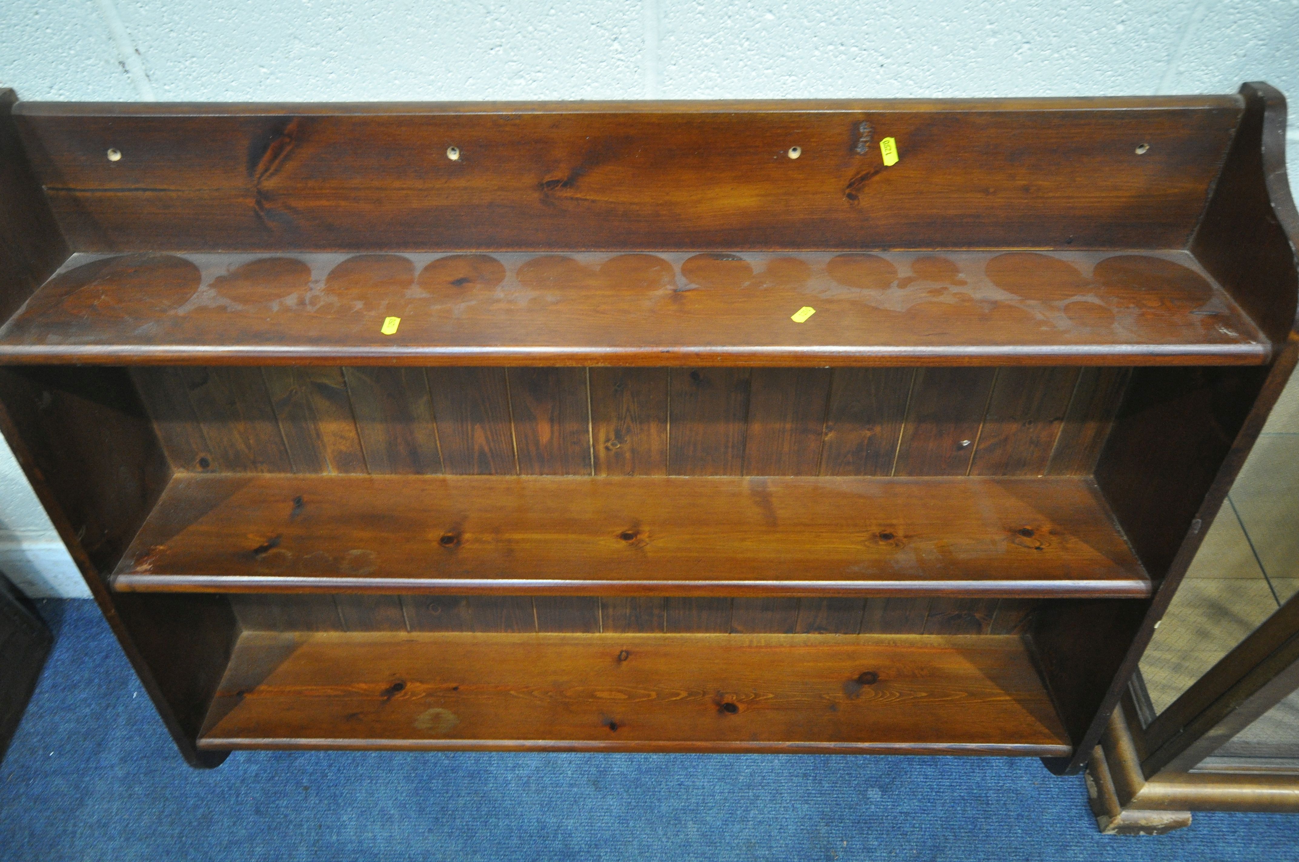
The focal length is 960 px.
**Tell me if the bottom shelf at pixel (634, 691) is beyond 60 centimeters from the camera.**
Yep

**Check whether the distance from the camera to the spot at (390, 11) is below 30 centimeters.**
Nope

**Measure the straight-line distance from the bookcase back panel at pixel (625, 177) to the middle shelf at pixel (628, 535).**
35.4 centimeters

